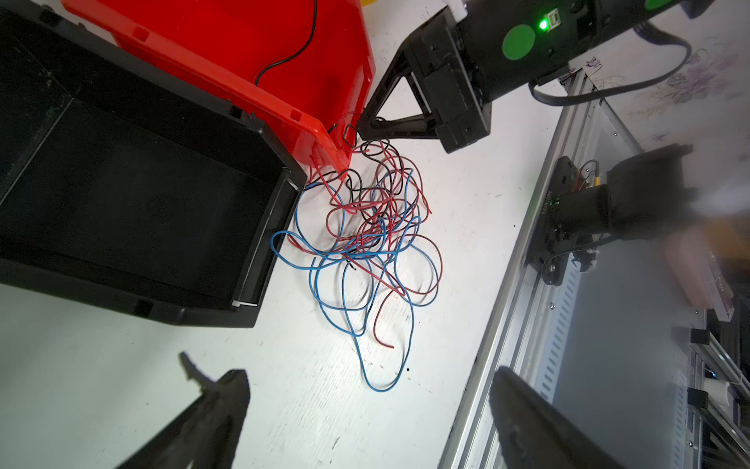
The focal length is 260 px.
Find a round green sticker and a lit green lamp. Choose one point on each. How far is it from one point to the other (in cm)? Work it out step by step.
Round green sticker: at (518, 36), depth ≈ 14.8 cm
Lit green lamp: at (542, 25), depth ≈ 14.2 cm
Offset in the image plane ≈ 0.9 cm
Depth offset = 14.8 − 14.2 = 0.6 cm
Distance = √(offset in the image plane² + depth offset²) = √(0.9² + 0.6²) = 1.1 cm
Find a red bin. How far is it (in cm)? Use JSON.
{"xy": [243, 60], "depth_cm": 24.2}
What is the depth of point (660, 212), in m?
0.29
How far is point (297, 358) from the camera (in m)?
0.23
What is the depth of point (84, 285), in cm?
12.1
